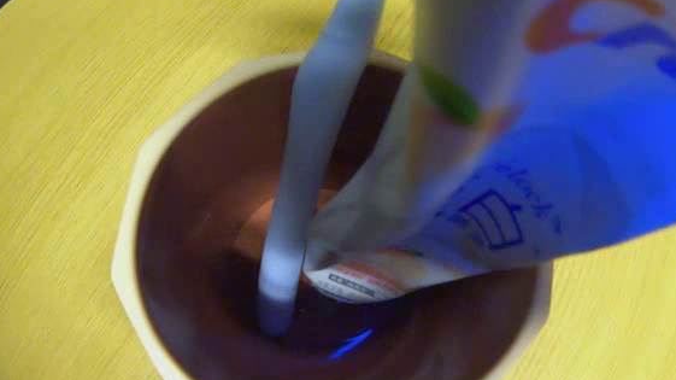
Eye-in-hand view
Q1. Can you tell me which is farther away, point (x=66, y=376) or point (x=57, y=211)?
A1. point (x=57, y=211)

Q2. Based on this photo, what's the distance between point (x=94, y=231) and point (x=35, y=247) in mm? Just the number.
A2. 47

Q3. From this vantage point, how far off is point (x=90, y=158) in mm? Just the number.
A3. 203

Q4. Can you estimate how far point (x=66, y=376) is from point (x=90, y=158) in mm? Just the number.
A4. 152

Q5. how far apart point (x=571, y=300) and point (x=92, y=337)
Measure in mm. Just the number.
A5. 257

Q6. What's the distance from my viewpoint to point (x=94, y=231) in mm? Just the number.
A6. 185

